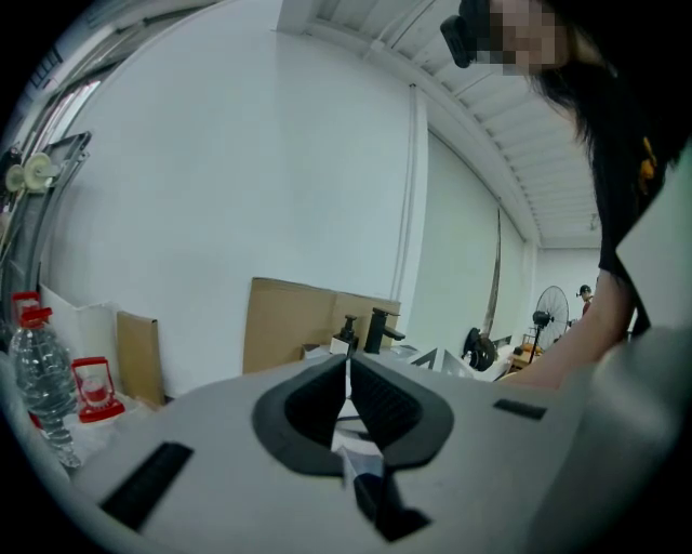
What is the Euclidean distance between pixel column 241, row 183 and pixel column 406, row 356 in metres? About 0.890 m.
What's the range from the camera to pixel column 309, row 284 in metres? About 0.579 m.
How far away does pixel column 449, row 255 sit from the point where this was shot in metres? About 1.189 m.
